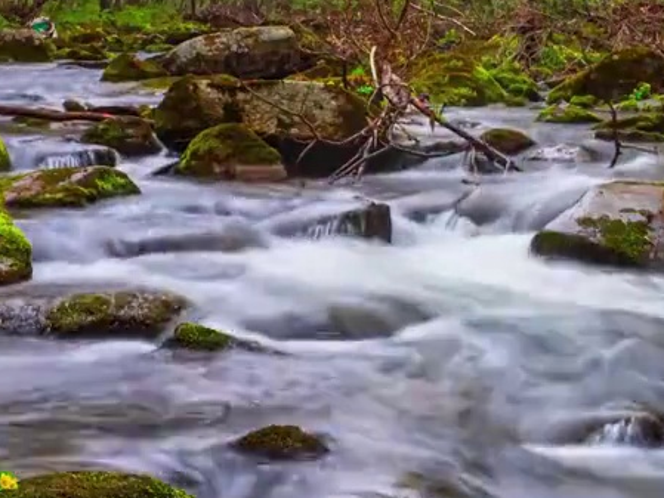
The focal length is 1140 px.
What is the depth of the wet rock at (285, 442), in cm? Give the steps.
Edge pixels: (230, 444), (328, 444)
True size: about 38.2 cm
Size in pixels = 328 - 230 = 98 px
Distance = focal length * true size / size in pixels = 1140 * 38.2 / 98 = 444.4 cm
